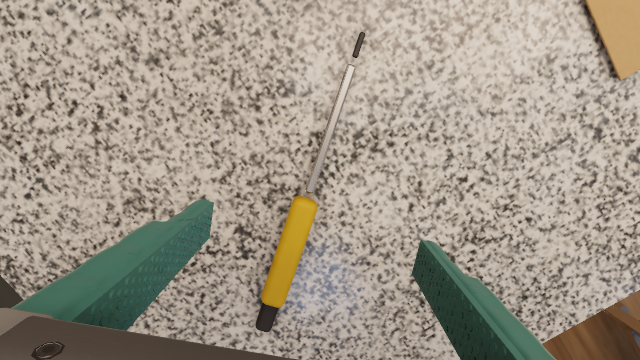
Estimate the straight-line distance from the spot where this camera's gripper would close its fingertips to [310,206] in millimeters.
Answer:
138

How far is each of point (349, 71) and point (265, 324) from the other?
295 mm

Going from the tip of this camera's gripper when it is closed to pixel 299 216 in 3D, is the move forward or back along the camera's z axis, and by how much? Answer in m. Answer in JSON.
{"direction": "forward", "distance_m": 0.139}

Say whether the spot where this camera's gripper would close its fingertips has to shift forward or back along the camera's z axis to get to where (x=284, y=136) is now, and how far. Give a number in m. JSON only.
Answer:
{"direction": "forward", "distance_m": 0.145}

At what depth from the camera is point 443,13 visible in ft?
1.071

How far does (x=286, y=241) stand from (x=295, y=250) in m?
0.014

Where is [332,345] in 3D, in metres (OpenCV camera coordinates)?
(0.015, 0.202, 0.401)

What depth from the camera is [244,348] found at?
1.317 feet

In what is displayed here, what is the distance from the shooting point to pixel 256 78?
13.31 inches

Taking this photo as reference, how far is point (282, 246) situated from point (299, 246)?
1.8 cm

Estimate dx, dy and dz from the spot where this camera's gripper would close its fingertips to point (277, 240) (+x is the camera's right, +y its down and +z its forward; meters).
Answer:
(-0.045, 0.032, 0.169)

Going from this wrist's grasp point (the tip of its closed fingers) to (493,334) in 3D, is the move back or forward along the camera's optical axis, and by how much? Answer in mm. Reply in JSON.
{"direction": "back", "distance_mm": 87}

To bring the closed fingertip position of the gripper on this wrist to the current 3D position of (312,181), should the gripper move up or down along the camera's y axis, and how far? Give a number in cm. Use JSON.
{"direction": "up", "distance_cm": 3.5}

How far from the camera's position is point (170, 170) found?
35.7 centimetres

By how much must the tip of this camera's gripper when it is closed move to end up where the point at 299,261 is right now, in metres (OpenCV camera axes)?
(-0.021, 0.057, 0.174)

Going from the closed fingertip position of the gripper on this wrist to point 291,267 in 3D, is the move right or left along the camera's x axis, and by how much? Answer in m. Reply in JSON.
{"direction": "left", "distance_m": 0.028}

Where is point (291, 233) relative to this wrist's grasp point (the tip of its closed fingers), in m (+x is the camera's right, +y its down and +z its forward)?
(-0.027, 0.020, 0.142)

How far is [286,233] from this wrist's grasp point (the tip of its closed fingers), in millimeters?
148

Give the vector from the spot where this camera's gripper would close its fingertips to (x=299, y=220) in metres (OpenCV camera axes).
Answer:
(-0.018, 0.006, 0.140)

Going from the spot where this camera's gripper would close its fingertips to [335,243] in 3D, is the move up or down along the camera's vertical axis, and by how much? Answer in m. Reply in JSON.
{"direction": "down", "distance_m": 0.036}
